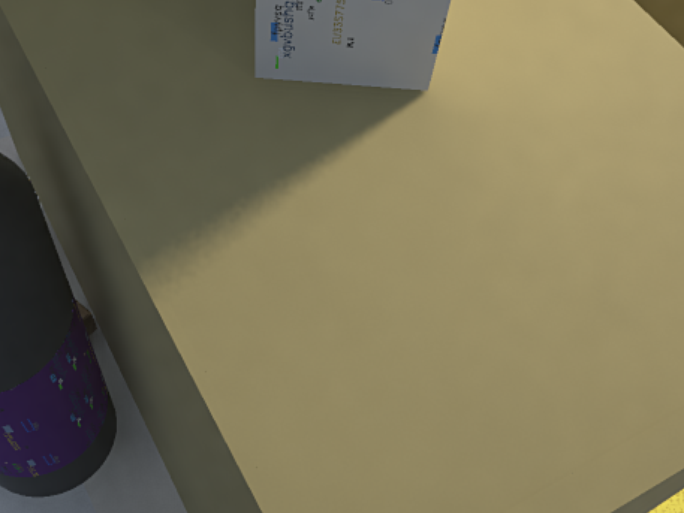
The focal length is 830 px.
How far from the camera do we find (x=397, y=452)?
0.223 metres

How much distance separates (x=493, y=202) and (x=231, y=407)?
10.9 centimetres

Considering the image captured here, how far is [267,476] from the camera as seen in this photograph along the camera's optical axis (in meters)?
0.216

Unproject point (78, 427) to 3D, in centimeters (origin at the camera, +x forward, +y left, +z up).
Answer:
(45.4, 14.7, -9.5)

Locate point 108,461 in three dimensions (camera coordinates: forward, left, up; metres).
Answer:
(0.518, 0.148, -0.130)

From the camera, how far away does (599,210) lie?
27.4cm

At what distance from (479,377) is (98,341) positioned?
38.5 cm

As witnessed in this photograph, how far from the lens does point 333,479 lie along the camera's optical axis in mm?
218

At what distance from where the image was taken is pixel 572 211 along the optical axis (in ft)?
0.895

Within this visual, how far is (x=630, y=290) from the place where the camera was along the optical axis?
258mm

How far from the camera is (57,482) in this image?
0.488m

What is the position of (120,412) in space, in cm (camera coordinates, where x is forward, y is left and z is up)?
(53.7, 14.5, -10.2)

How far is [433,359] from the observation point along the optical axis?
0.239 m

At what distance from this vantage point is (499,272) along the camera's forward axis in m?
0.257
